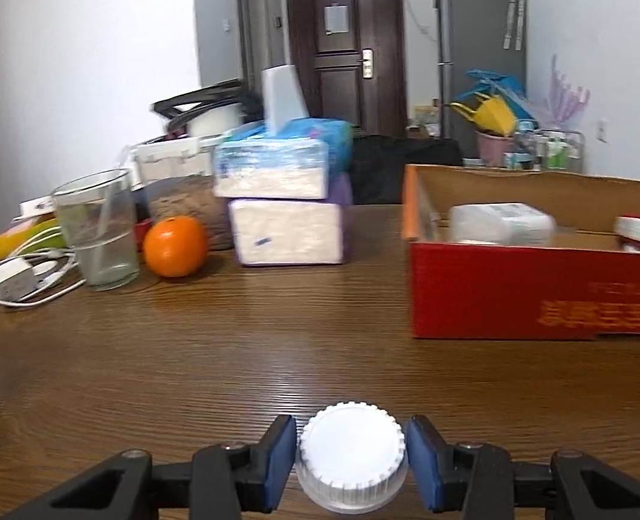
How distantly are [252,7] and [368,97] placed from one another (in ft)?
5.13

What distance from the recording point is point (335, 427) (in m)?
0.14

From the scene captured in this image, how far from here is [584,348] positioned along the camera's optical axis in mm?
270

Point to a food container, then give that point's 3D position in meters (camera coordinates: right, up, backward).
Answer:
[178,196], at (-0.153, 0.071, -0.473)

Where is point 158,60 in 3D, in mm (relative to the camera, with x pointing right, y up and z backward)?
(-1011, 1254, -2497)

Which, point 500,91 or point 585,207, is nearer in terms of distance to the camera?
point 585,207

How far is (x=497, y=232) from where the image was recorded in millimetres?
382

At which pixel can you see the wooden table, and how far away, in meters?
[296,347], 0.308 meters

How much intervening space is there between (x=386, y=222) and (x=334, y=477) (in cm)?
41.9

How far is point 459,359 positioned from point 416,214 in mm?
109

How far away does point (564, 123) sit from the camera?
203.7cm

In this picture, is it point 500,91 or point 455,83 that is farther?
point 455,83

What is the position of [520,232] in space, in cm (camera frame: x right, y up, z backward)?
(18.0, 2.8, -38.2)

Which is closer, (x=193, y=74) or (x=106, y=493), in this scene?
(x=106, y=493)

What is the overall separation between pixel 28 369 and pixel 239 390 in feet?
0.65

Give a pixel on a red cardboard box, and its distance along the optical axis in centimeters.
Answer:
(592,305), 26.4 centimeters

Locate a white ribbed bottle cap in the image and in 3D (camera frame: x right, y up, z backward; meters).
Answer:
[352,456], at (0.010, -0.062, -0.134)

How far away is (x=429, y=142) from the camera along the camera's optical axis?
166.1cm

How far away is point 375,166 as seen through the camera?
1754 millimetres

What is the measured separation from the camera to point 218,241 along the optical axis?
0.49 meters

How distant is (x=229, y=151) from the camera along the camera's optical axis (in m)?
0.40
